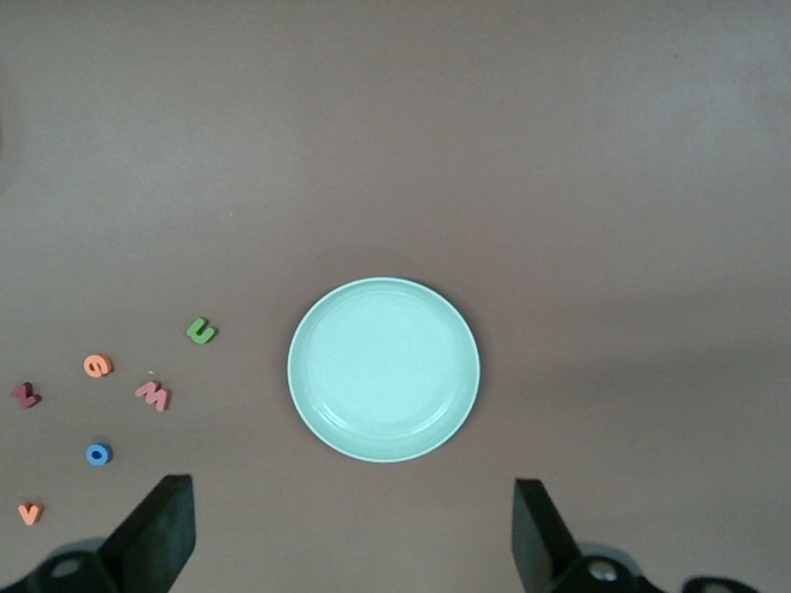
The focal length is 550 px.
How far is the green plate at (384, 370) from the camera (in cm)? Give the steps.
Real size ≈ 20.1 cm
Edge pixels: (287, 370), (481, 370)
Size in the image = 481 - 287 = 194 px
Distance = focal length * real size / size in the image = 550 * 20.1 / 194 = 57.0 cm
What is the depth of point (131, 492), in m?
0.621
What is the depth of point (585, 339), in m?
0.572
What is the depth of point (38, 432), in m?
0.613
